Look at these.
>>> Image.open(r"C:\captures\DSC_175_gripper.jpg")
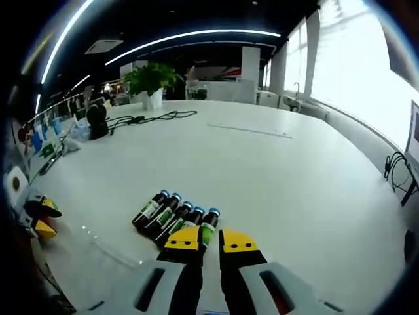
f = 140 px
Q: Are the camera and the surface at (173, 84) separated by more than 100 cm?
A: no
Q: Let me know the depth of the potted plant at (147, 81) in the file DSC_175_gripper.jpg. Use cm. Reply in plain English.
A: From the lens, the potted plant at (147, 81) in the file DSC_175_gripper.jpg is about 62.4 cm away.
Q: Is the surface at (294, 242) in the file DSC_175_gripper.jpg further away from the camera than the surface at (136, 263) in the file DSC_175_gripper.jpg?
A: yes
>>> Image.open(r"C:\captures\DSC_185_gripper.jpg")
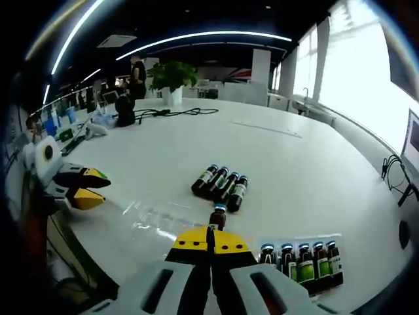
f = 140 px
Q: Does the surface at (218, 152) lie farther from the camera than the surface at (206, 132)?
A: no
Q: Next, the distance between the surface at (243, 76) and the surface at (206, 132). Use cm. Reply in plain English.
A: The estimated distance from the surface at (206, 132) to the surface at (243, 76) is 564.1 cm.
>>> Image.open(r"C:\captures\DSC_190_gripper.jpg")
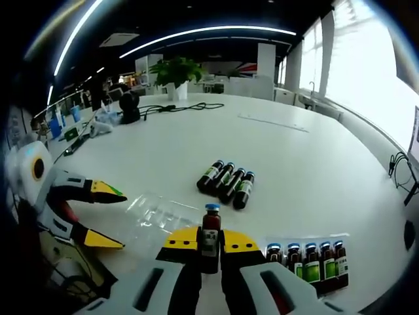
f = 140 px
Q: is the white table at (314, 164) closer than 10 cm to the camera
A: no
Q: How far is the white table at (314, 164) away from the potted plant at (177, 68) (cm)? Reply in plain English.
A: distance from the white table at (314, 164) to the potted plant at (177, 68) is roughly 83.6 cm
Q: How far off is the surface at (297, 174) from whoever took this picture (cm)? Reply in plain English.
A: The surface at (297, 174) lies at roughly 24.0 cm from the camera.
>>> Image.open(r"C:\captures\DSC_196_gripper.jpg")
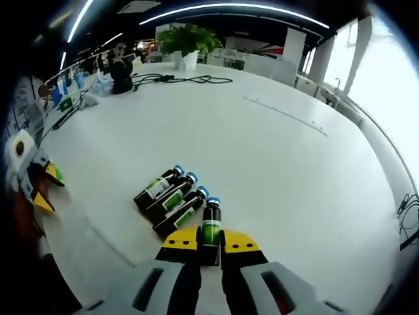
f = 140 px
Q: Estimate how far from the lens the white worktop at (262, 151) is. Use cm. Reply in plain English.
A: The range from the camera to the white worktop at (262, 151) is 22.1 cm.
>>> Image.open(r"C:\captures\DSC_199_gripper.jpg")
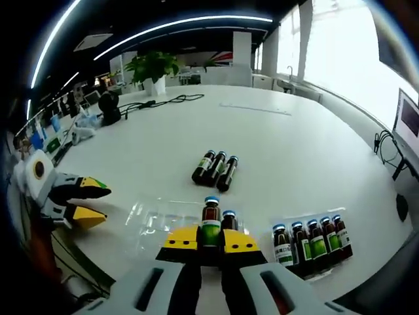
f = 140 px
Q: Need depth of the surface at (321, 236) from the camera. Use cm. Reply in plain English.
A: In this image, the depth of the surface at (321, 236) is roughly 10.8 cm.
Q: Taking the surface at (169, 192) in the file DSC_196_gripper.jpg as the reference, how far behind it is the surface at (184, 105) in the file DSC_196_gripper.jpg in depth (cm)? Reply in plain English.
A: Along the depth axis, the surface at (184, 105) in the file DSC_196_gripper.jpg lies beyond the surface at (169, 192) in the file DSC_196_gripper.jpg by 17.8 cm.
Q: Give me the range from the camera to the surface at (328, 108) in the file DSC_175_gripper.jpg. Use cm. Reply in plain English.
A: The surface at (328, 108) in the file DSC_175_gripper.jpg sits 119.3 cm from the camera.
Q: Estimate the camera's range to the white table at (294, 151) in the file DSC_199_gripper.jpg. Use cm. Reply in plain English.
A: The camera is separated from the white table at (294, 151) in the file DSC_199_gripper.jpg by 27.7 cm.
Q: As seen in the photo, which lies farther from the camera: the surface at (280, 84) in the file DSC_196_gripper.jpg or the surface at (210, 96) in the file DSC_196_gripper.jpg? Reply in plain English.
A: Comparing the surface at (280, 84) in the file DSC_196_gripper.jpg with the surface at (210, 96) in the file DSC_196_gripper.jpg, the object at greater depth is the surface at (280, 84) in the file DSC_196_gripper.jpg.
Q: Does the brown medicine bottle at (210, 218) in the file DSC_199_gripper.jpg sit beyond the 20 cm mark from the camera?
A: no
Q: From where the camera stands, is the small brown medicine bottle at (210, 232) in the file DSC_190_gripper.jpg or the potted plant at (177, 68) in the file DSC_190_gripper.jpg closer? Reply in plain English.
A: In the comparison between the small brown medicine bottle at (210, 232) in the file DSC_190_gripper.jpg and the potted plant at (177, 68) in the file DSC_190_gripper.jpg, the closer to the camera is the small brown medicine bottle.
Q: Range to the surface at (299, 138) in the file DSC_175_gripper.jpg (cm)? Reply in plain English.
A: Seen from the camera, the surface at (299, 138) in the file DSC_175_gripper.jpg lies at a depth of 41.8 cm.
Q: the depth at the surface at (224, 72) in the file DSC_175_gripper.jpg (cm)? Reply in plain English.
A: The surface at (224, 72) in the file DSC_175_gripper.jpg sits 483.9 cm from the camera.
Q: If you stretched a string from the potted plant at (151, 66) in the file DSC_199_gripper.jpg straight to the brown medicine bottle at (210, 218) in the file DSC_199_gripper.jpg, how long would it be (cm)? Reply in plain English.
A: The 3D distance between the potted plant at (151, 66) in the file DSC_199_gripper.jpg and the brown medicine bottle at (210, 218) in the file DSC_199_gripper.jpg comes to 85.8 cm.
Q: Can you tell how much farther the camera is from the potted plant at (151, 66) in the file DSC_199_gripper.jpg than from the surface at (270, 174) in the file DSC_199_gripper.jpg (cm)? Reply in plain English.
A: Along the depth axis, the potted plant at (151, 66) in the file DSC_199_gripper.jpg lies beyond the surface at (270, 174) in the file DSC_199_gripper.jpg by 37.9 cm.
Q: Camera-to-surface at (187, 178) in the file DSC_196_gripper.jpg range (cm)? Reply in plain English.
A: Looking through the camera, the surface at (187, 178) in the file DSC_196_gripper.jpg is about 15.1 cm away.
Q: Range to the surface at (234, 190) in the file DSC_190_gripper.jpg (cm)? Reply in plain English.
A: The distance from the camera to the surface at (234, 190) in the file DSC_190_gripper.jpg is 19.4 cm.
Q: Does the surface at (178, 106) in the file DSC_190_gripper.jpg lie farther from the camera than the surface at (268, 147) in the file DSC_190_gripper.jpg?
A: yes
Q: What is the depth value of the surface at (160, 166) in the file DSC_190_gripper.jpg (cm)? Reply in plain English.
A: The surface at (160, 166) in the file DSC_190_gripper.jpg sits 25.8 cm from the camera.
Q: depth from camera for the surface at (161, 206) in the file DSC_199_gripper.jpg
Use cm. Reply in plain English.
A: The surface at (161, 206) in the file DSC_199_gripper.jpg sits 17.2 cm from the camera.
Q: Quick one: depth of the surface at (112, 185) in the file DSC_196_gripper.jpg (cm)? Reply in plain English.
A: The camera sees the surface at (112, 185) in the file DSC_196_gripper.jpg at a depth of 14.6 cm.
